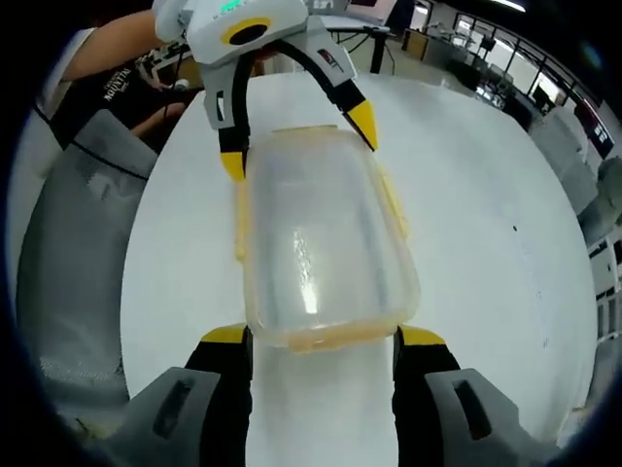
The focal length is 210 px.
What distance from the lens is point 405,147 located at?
0.276m

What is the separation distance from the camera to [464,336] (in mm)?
162

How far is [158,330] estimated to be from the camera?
0.157 metres

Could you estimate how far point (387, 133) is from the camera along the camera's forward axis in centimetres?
28.9

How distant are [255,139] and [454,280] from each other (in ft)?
1.065

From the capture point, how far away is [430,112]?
1.121 feet

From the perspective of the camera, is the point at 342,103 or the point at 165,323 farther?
the point at 165,323

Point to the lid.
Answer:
(321, 253)

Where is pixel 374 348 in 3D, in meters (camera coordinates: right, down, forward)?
(0.050, 0.101, 0.162)

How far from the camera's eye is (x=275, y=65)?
1546 millimetres

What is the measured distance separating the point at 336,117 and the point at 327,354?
0.336m

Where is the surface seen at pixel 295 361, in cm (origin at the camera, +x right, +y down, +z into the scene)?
(-2.0, 10.9, 15.7)

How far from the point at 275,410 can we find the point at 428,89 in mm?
735

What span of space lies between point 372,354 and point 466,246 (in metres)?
0.169

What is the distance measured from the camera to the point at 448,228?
0.217 metres

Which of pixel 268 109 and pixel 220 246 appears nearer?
pixel 220 246

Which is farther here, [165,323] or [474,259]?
[474,259]

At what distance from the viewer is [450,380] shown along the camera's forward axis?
47mm
